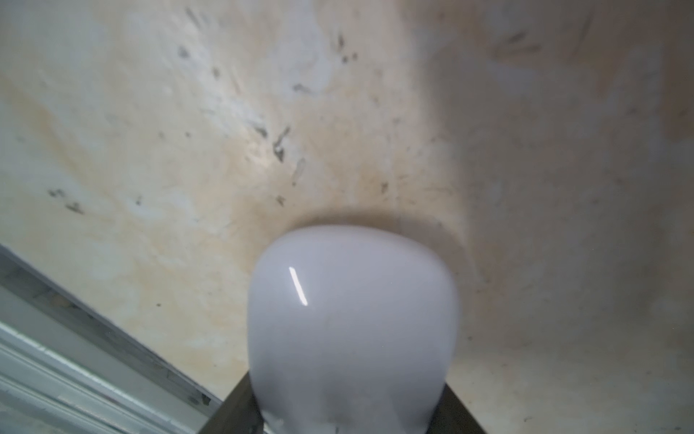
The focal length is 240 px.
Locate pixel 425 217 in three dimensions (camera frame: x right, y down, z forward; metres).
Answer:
(0.021, -0.003, 0.061)

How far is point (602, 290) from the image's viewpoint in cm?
7.1

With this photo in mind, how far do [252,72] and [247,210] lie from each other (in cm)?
2.9

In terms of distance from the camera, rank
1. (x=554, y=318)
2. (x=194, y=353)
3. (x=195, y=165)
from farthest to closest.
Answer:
(x=194, y=353)
(x=554, y=318)
(x=195, y=165)

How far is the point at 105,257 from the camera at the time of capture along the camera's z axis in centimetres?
7.5

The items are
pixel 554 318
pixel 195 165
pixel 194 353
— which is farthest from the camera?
pixel 194 353

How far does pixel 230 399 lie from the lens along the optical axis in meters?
0.074

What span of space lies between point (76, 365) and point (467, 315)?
162 millimetres

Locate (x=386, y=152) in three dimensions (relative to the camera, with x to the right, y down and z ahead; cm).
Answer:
(1.0, -1.5, 5.4)

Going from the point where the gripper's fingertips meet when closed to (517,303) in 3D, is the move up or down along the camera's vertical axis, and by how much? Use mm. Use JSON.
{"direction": "up", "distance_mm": 29}

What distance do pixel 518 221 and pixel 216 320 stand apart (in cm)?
9.8

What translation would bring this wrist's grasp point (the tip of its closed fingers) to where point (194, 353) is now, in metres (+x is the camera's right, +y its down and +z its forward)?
(-0.061, -0.004, 0.004)

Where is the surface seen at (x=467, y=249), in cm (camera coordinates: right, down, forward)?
(3.4, 0.5, 6.5)

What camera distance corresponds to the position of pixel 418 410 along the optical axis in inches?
2.59

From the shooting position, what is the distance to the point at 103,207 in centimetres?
6.5

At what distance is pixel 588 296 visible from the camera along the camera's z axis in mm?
72

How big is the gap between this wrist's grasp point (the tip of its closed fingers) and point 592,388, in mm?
102

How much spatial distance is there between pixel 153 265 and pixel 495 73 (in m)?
0.099

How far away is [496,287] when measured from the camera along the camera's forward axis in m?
0.072

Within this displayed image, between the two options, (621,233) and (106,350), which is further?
(106,350)

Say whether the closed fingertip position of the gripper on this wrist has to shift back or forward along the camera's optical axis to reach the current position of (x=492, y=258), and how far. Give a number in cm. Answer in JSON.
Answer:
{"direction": "back", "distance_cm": 2.9}

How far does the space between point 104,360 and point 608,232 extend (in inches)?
7.53

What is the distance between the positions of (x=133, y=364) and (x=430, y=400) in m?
0.138

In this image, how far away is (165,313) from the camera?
8.7 centimetres

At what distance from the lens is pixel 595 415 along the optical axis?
0.110 metres

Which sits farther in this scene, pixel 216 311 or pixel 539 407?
pixel 539 407
